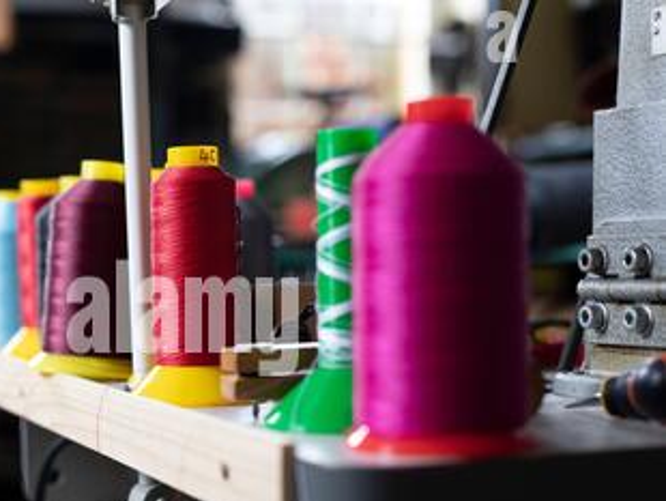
camera range to the green thread spool near (334, 293) (inches): 43.3
measured depth of the red thread spool near (441, 289) (inches): 39.6
depth to the wooden board (inches): 48.3
the spot at pixel (634, 349) camera depth (inches): 48.9
the spot at pixel (364, 209) distance from lens (inches): 40.5
camera depth of the spot at pixel (465, 315) (inches): 39.6
the spot at pixel (155, 454) distance from viewpoint (inches): 46.9
